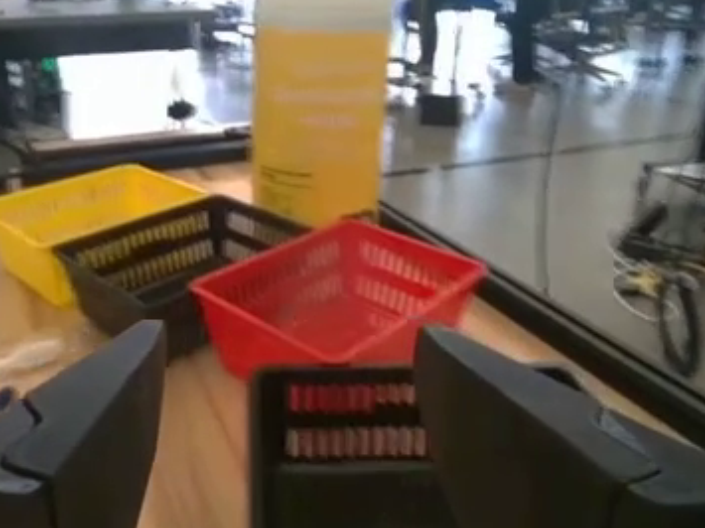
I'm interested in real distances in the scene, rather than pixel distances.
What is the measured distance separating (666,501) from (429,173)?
128.37 inches

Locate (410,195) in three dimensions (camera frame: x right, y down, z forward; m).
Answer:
(0.248, -0.312, 2.993)

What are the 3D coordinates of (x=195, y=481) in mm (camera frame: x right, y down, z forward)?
(-76, 105, 307)

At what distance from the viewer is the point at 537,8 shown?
167.57 inches

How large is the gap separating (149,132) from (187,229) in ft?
1.205

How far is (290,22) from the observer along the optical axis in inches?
17.77

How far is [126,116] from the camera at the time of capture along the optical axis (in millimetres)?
1125

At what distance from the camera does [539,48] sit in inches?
172.30

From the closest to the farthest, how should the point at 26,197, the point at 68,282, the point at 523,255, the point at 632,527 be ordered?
the point at 632,527, the point at 68,282, the point at 26,197, the point at 523,255

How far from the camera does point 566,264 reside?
7.990ft

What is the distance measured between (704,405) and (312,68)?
0.313m

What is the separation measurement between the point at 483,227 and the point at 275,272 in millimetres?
2353

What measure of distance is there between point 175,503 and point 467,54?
4.614 metres

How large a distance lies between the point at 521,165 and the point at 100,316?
3.276m

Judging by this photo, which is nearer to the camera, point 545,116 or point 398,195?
point 398,195

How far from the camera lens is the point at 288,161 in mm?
493

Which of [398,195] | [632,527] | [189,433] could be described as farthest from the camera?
[398,195]

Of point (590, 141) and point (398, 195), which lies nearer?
point (398, 195)

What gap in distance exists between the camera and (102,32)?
979mm

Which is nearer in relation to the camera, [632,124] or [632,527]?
[632,527]

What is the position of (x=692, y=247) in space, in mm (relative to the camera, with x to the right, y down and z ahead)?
(1205, -66, 2548)

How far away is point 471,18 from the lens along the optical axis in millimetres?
4448

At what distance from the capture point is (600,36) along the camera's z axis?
4.394 meters
